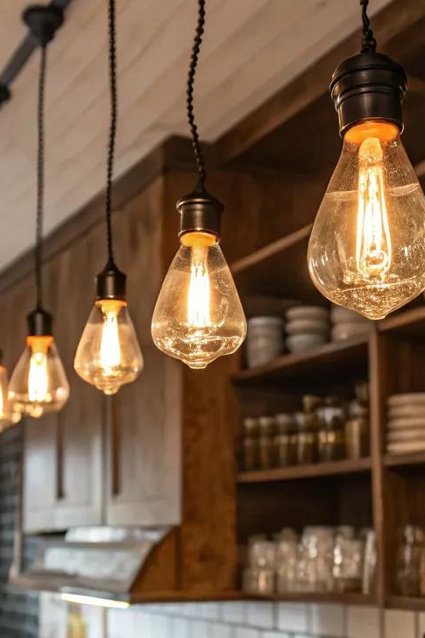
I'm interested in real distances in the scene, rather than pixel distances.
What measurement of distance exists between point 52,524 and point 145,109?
58.7 inches

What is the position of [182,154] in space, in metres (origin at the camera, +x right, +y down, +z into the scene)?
(-0.08, -0.46, 2.85)

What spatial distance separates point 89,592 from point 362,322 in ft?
3.79

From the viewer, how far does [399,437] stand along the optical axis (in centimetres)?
207

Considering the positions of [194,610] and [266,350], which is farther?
[194,610]

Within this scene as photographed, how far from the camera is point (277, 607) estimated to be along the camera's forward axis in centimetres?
275

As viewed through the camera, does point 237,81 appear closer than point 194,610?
Yes

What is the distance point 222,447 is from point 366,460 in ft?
2.06

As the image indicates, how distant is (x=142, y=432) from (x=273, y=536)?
52cm

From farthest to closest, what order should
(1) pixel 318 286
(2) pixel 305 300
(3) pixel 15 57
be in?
(2) pixel 305 300 → (3) pixel 15 57 → (1) pixel 318 286

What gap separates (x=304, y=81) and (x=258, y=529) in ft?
3.91

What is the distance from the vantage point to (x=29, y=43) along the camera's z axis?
2.39m

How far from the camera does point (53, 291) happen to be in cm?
350

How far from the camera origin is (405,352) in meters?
2.18

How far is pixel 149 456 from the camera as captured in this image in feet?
9.11

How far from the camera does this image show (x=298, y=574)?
7.80 feet

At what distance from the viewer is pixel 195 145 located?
1337 millimetres

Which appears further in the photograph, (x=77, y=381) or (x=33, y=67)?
(x=77, y=381)

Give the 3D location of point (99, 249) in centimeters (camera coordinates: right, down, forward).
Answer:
(-36, -22, 319)

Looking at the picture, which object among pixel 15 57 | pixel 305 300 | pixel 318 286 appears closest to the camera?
pixel 318 286

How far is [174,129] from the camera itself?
2859 millimetres

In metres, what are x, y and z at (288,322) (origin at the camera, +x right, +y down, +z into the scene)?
(0.20, 0.01, 2.59)

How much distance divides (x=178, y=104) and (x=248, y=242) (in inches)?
16.7
